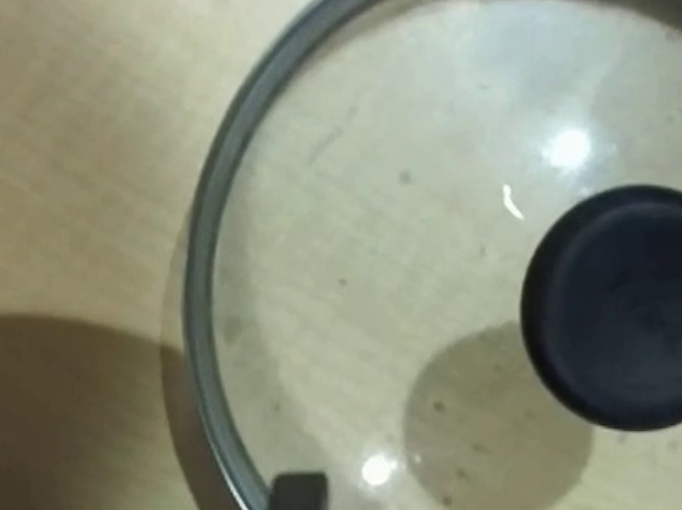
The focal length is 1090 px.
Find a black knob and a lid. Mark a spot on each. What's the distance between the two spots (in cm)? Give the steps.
Black knob: pixel (641, 278), depth ≈ 24.9 cm
Lid: pixel (562, 305), depth ≈ 24.8 cm
Gap across the image ≈ 1.9 cm
Depth gap = 24.9 − 24.8 = 0.1 cm
Distance = √(gap across the image² + depth gap²) = √(1.9² + 0.1²) = 1.9 cm
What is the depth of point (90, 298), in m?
0.31
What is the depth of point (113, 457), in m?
0.31
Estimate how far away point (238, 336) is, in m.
0.31
